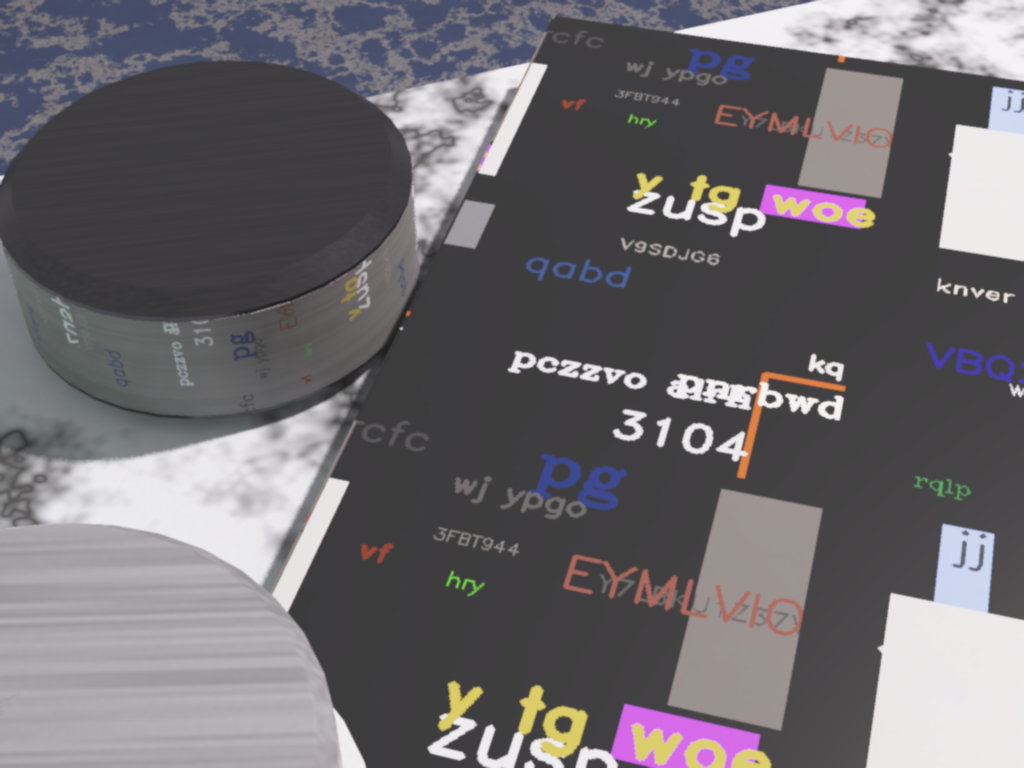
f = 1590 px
Input: I need to know which of the point at <499, 349> and the point at <792, 757> is farther from the camera. Answer in a sentence.
Output: Of the point at <499, 349> and the point at <792, 757>, the one farther from the camera is the point at <499, 349>.
Input: I need to know which of the point at <19, 715> and the can at <212, 238> is farther from the camera. Answer in a sentence.
Output: Of the point at <19, 715> and the can at <212, 238>, the one farther from the camera is the can at <212, 238>.
Input: I need to know which of the point at <977, 747> and the point at <268, 363> is farther from the camera. Answer in a sentence.
Output: Of the point at <977, 747> and the point at <268, 363>, the one farther from the camera is the point at <268, 363>.
Input: More than 8 in between the camera and the point at <928, 157>?
Output: yes
Input: How much is the distance from the can at <212, 238> to the point at <53, 333>? Answer in a sentence.
Output: Going straight from the can at <212, 238> to the point at <53, 333> covers 1.5 in.
Input: Guess how far the point at <53, 333> is from the lens. Answer in a sentence.
Output: The estimated depth of the point at <53, 333> from the camera is 12.3 in.
Input: Taking depth into account, what's the distance between the point at <792, 757> and the point at <499, 349>? Answer in a sentence.
Output: The distance of the point at <792, 757> from the point at <499, 349> is about 4.0 in.
Input: In the actual world, the point at <19, 715> is how far from the point at <928, 157>? Answer in a sentence.
Output: Going straight from the point at <19, 715> to the point at <928, 157> covers 10.0 in.
